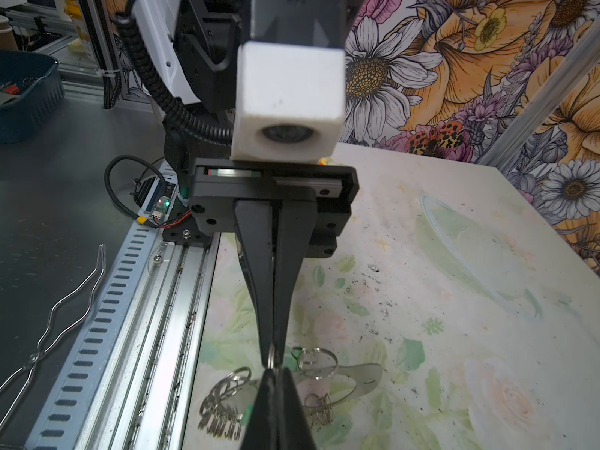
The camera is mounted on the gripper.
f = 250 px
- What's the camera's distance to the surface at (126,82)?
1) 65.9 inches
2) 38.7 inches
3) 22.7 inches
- 3
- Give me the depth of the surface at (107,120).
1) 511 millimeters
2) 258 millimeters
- 1
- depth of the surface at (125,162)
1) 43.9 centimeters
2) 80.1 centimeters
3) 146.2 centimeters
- 1
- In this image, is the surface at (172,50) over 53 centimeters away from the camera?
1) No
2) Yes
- 1
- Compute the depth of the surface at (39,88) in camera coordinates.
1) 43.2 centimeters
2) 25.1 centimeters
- 1
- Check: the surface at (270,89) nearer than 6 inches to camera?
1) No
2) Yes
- 2
